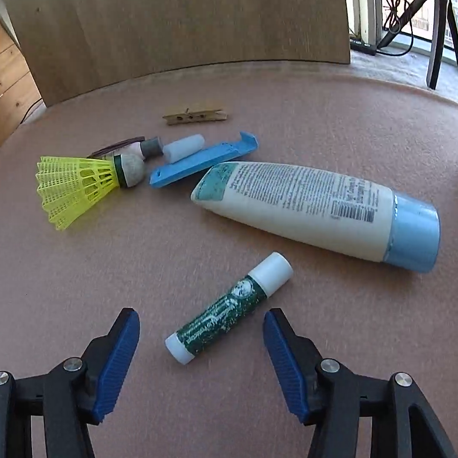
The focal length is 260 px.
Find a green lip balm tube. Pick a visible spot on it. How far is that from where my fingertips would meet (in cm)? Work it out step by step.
Where the fingertips would meet: pixel (202, 318), depth ≈ 12.9 cm
Green lip balm tube: pixel (227, 308), depth ≈ 11.8 cm
Forward = object depth − fingertip depth = 11.8 − 12.9 = -1.1 cm
Right of the fingertips ≈ 1.1 cm
Down from the fingertips ≈ -0.8 cm
Straight-line distance = √(forward² + right² + down²) = √((-1.1)² + 1.1² + (-0.8)²) = 1.7 cm
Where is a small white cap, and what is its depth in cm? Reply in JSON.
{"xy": [184, 147], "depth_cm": 18.6}
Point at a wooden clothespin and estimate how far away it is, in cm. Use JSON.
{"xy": [195, 115], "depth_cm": 21.6}
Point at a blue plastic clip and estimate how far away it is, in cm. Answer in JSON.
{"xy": [204, 159], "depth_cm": 17.2}
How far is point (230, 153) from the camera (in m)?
0.164
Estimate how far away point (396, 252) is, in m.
0.099
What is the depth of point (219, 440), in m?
0.100
